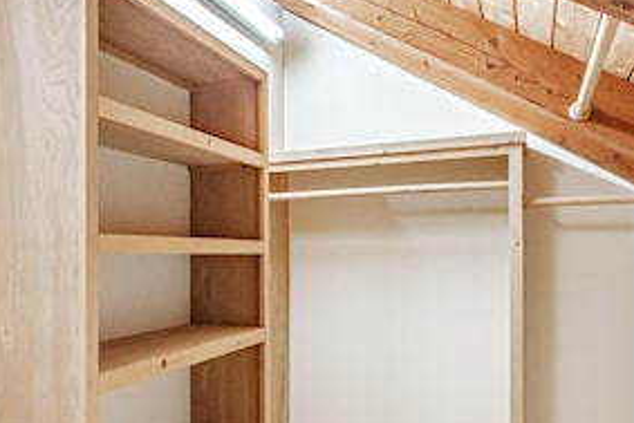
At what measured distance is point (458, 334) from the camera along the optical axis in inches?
118

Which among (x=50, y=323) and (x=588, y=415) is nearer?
(x=50, y=323)

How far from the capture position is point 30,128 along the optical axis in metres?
1.28

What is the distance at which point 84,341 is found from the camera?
1.20 metres

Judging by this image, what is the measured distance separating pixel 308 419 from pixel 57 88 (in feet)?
8.15

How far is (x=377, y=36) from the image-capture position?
9.15 ft

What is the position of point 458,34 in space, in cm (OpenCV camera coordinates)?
(50, -64, 226)

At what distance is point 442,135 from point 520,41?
94 cm

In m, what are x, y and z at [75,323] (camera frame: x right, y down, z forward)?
(-0.54, 0.25, 1.21)

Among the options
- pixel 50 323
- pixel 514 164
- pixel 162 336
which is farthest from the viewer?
pixel 514 164

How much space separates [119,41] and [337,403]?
223 cm

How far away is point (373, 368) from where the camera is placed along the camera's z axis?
3.13 m

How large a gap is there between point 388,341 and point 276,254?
2.44 ft

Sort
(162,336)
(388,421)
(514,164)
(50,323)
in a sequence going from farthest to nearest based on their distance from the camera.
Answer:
(388,421) > (514,164) > (162,336) > (50,323)

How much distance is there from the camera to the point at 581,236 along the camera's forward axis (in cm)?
288

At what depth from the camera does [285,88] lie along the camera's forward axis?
3371mm

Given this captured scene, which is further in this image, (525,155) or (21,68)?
(525,155)

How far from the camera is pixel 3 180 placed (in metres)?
1.30

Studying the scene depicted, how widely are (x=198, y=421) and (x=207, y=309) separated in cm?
44

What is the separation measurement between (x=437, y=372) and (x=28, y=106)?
240cm

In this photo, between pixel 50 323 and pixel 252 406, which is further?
pixel 252 406

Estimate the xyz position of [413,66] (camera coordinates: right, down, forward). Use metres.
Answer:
(0.44, -0.71, 2.98)

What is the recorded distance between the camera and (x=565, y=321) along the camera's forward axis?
9.44ft
